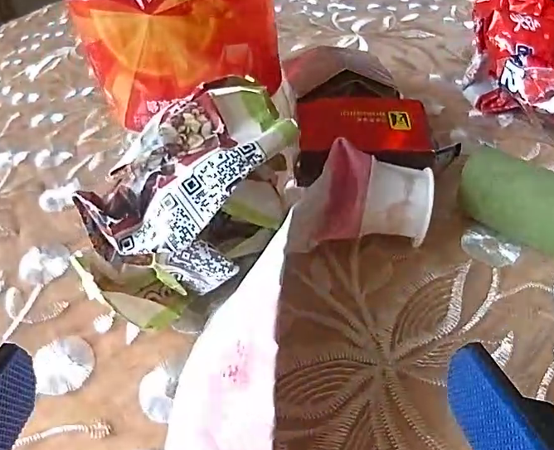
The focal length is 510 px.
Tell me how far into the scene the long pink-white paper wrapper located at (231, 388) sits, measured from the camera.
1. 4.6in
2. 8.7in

1.

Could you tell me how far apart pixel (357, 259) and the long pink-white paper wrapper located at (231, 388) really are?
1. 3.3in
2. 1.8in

1.

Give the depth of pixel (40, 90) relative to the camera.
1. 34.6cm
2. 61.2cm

1.

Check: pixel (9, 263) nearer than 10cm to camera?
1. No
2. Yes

1.

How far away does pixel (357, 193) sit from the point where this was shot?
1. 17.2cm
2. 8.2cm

1.

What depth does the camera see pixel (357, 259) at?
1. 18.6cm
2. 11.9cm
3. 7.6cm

1.

